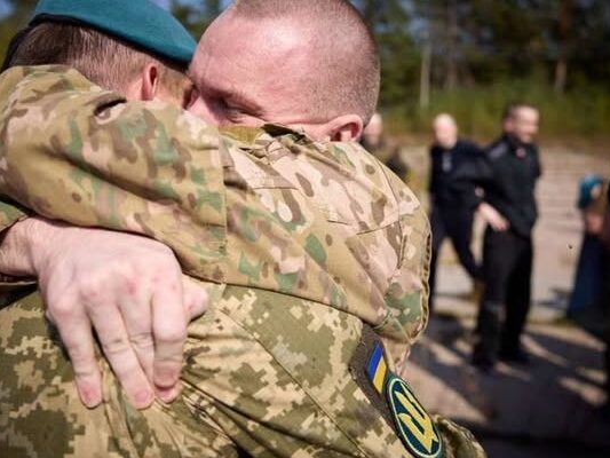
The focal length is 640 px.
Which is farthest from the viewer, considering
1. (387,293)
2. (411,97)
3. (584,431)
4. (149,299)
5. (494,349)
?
(411,97)

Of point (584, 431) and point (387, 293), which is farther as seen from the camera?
point (584, 431)

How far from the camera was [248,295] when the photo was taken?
2.73ft

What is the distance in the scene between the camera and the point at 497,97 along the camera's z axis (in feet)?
82.9

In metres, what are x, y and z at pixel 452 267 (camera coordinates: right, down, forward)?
(1.85, 0.48, 8.08)

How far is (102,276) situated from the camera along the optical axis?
0.72 m

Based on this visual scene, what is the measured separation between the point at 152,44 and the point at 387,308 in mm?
634

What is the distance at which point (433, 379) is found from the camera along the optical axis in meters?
4.44

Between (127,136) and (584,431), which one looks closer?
(127,136)

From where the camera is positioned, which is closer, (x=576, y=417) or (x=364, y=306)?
(x=364, y=306)

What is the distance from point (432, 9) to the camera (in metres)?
31.0

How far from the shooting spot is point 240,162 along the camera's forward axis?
86 centimetres

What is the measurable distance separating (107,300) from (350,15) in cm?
69

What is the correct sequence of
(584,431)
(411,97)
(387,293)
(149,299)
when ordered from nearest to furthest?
(149,299) → (387,293) → (584,431) → (411,97)

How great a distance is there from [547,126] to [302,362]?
23619 millimetres

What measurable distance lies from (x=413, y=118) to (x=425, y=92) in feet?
13.9

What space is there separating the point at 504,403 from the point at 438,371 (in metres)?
0.60

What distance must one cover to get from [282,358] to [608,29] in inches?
1263

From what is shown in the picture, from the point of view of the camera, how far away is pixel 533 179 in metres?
5.07

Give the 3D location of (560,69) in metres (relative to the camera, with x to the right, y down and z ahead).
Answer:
(10.78, -6.75, 27.35)

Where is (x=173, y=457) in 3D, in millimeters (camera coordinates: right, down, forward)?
(-170, 294, 812)

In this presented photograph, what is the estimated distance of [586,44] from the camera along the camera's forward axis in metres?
28.5

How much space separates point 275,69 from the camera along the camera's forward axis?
105 centimetres
